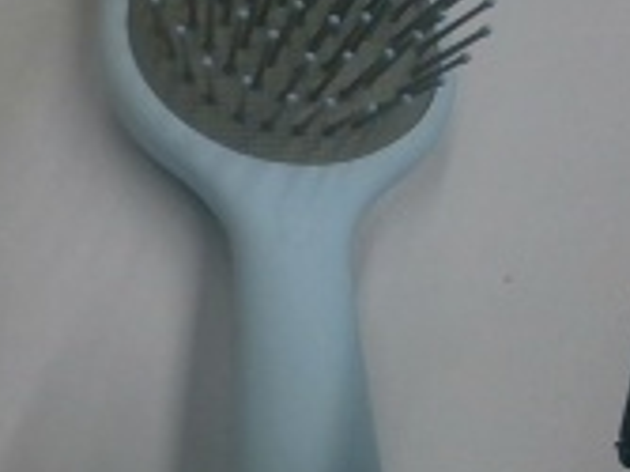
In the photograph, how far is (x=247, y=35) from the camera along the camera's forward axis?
0.151m

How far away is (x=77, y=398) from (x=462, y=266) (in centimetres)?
8.1

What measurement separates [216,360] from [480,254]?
2.36 inches

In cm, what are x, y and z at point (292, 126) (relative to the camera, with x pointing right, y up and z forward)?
(-0.5, 2.0, 14.9)

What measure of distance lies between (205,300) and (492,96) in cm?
8.4

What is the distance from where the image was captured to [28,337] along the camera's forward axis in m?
0.143

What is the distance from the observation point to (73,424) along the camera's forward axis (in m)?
0.138

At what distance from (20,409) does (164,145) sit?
0.054 metres

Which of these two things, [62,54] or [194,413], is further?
[62,54]

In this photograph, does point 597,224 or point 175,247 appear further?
point 597,224

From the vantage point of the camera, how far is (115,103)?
0.153m

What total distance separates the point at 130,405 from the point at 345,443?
4.0cm

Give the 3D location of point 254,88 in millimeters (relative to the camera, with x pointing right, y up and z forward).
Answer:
(-11, 27, 149)

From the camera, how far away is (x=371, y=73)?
0.148m

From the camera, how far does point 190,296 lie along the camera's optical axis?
0.155 meters

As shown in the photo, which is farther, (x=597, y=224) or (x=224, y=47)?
(x=597, y=224)

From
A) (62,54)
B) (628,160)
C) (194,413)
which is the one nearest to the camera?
(194,413)

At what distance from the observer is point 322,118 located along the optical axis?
0.496 ft

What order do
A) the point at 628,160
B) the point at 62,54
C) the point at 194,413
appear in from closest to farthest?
the point at 194,413, the point at 62,54, the point at 628,160

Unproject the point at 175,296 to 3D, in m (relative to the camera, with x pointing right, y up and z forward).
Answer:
(-0.027, -0.011, 0.154)

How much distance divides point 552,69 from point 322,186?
82mm

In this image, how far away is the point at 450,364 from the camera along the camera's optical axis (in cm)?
16.3

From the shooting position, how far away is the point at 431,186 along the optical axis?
18.0 cm
